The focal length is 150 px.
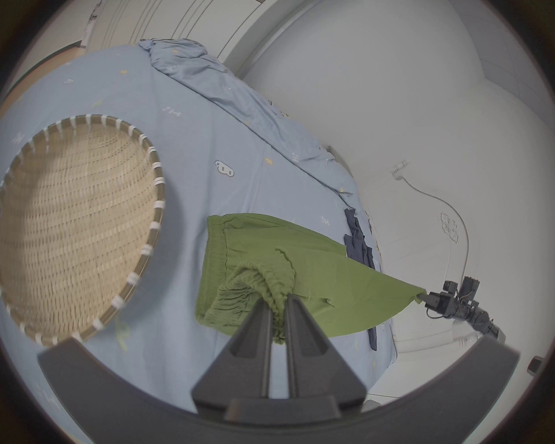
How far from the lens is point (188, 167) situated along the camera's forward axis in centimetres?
26.4

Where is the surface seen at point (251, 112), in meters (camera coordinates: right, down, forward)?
(-0.102, -0.426, 0.495)

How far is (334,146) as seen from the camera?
152.2cm

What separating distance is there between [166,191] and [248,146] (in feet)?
1.00

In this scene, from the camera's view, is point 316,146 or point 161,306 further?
point 316,146

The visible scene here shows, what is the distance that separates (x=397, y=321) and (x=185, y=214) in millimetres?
1189

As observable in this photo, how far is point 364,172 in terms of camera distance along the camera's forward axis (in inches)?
56.09

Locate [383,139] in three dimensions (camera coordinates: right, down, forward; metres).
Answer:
(1.210, -0.934, 1.344)

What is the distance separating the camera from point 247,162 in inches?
15.66

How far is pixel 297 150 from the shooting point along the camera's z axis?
608 mm

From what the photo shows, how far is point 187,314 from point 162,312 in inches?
1.36

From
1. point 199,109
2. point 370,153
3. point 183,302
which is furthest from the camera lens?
point 370,153

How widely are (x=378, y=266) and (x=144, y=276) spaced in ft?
3.75

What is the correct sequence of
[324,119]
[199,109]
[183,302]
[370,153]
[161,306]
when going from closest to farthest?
[161,306]
[183,302]
[199,109]
[324,119]
[370,153]

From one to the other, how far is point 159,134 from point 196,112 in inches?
6.54

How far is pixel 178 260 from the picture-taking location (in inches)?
7.51

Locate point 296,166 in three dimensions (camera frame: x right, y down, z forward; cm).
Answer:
(8.0, -23.3, 61.0)

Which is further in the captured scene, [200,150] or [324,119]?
[324,119]

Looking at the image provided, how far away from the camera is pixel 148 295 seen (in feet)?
0.47

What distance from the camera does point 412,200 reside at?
0.88m

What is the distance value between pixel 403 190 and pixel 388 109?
2.963 ft

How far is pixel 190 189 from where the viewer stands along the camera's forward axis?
0.25m

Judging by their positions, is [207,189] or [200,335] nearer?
[200,335]
